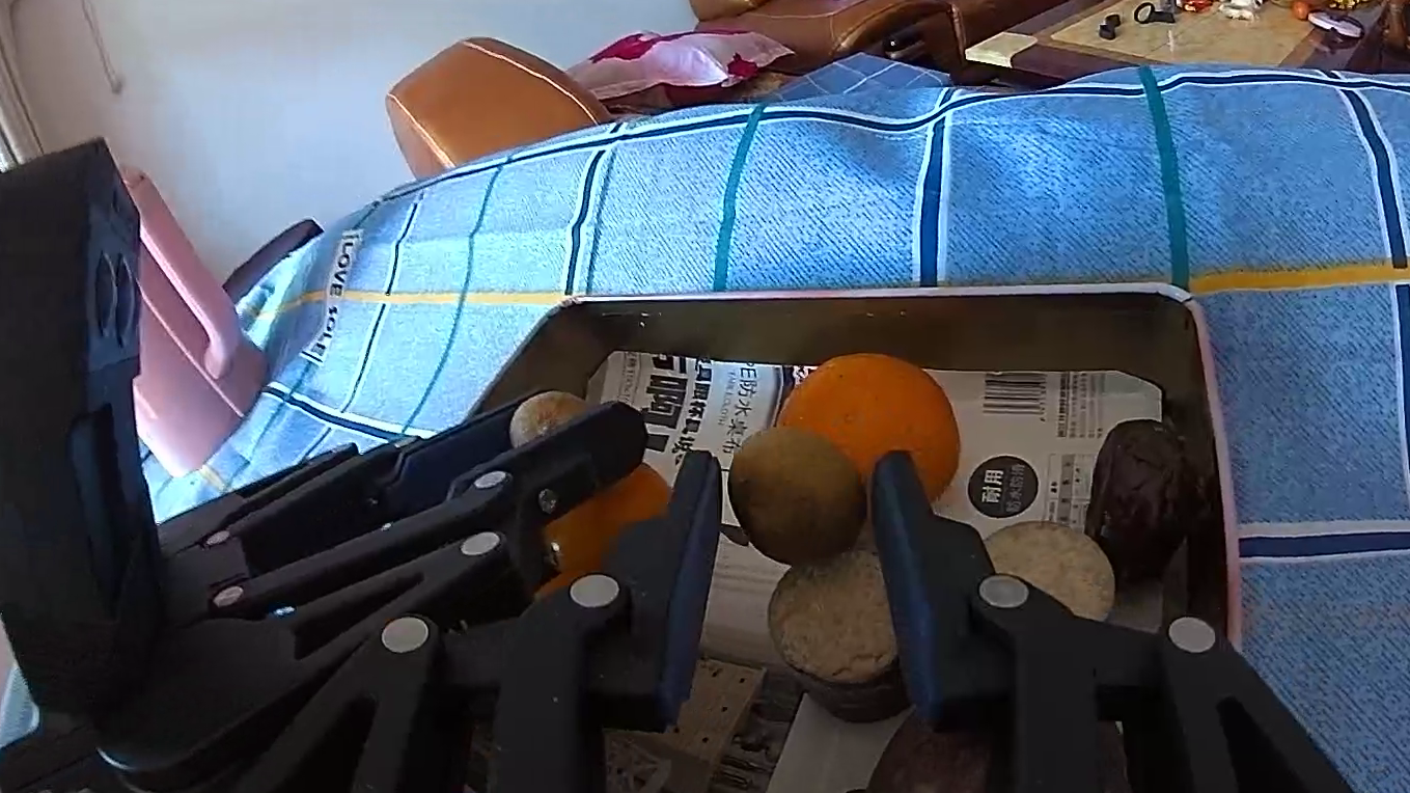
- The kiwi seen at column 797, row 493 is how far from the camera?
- Roughly 10.7 centimetres from the viewpoint.
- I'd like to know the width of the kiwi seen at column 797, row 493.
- About 2.4 centimetres across.
